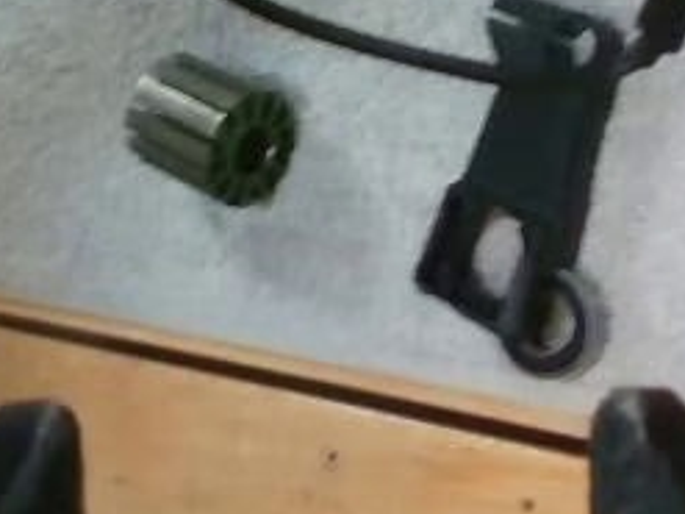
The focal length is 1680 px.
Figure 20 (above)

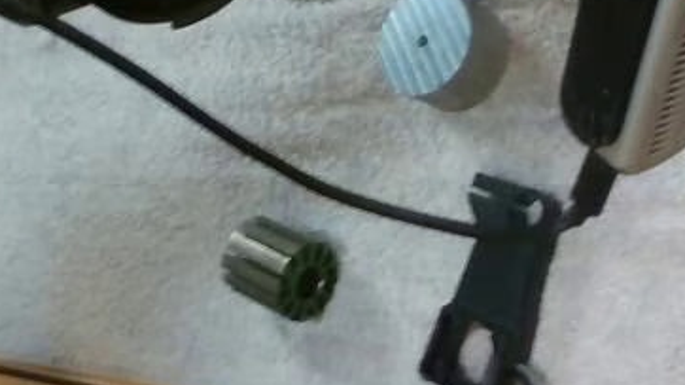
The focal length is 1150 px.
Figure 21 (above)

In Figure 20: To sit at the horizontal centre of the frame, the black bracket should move left.
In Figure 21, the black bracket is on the right.
